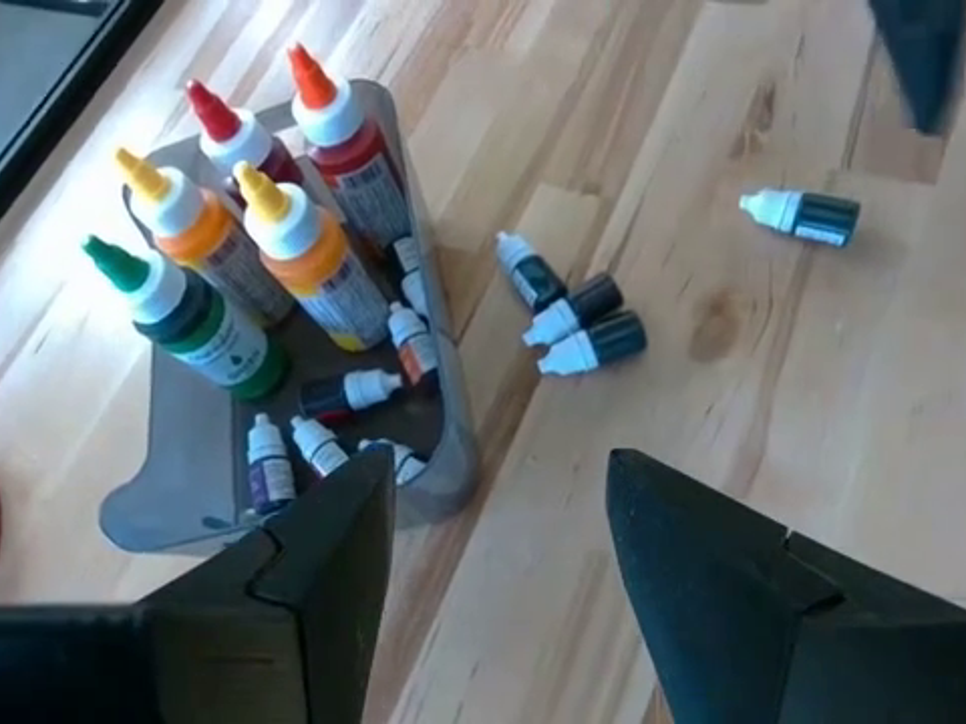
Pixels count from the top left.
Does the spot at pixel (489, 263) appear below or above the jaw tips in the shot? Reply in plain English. In the shot, the spot at pixel (489, 263) is above the jaw tips.
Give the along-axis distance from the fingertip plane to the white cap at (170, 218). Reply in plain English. Along where the gripper points, the separation between its tips and the white cap at (170, 218) is 17.8 cm.
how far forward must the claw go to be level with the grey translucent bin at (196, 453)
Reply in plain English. Projected onto the approach axis, the distance from the fingertips to the grey translucent bin at (196, 453) comes to 19.8 cm.
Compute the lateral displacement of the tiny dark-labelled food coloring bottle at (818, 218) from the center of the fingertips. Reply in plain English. The lateral shift required before the jaws line up with the tiny dark-labelled food coloring bottle at (818, 218) is 14.8 cm to the right.
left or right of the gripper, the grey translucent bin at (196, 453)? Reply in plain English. Relative to my fingers, the grey translucent bin at (196, 453) is on my left.
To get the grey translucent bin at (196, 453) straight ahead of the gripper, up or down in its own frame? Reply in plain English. For pointing at the grey translucent bin at (196, 453), the required vertical shift in the gripper's frame is down.
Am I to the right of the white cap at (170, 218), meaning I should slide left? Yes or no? yes
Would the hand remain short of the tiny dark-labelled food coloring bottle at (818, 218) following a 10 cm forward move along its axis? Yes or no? yes
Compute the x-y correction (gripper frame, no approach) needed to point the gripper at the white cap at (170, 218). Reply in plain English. To center the white cap at (170, 218) on the tool axis, the gripper moves 12.9 cm to the left and 2.1 cm up.
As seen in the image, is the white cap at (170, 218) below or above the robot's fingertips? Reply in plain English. In the image, the white cap at (170, 218) is above the robot's fingertips.
